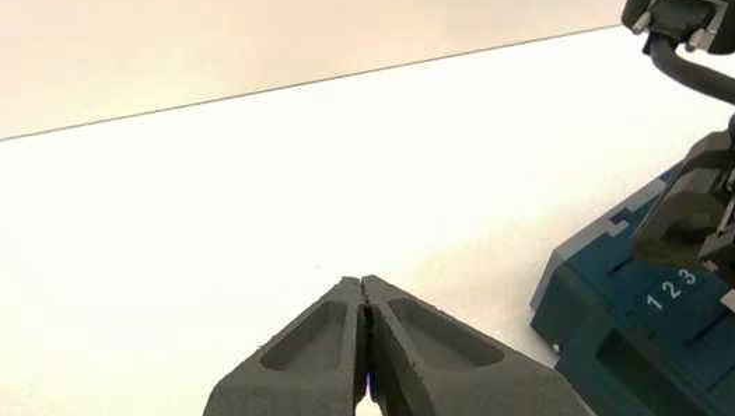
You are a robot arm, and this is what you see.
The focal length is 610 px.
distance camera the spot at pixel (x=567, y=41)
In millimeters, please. The camera is 635 mm from the spot at pixel (x=567, y=41).
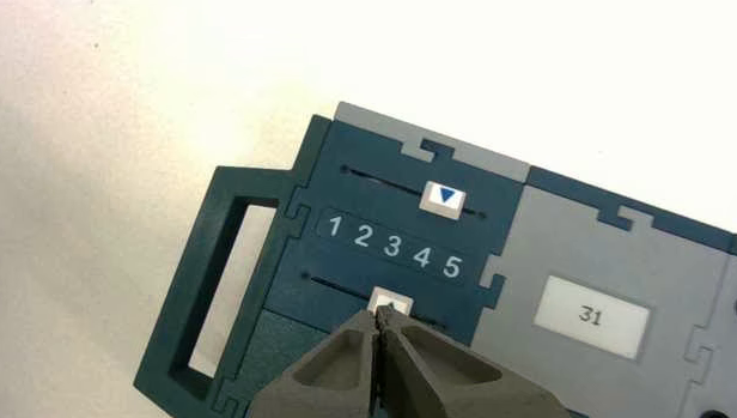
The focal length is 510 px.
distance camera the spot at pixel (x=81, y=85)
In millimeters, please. The camera is 352 mm from the spot at pixel (x=81, y=85).
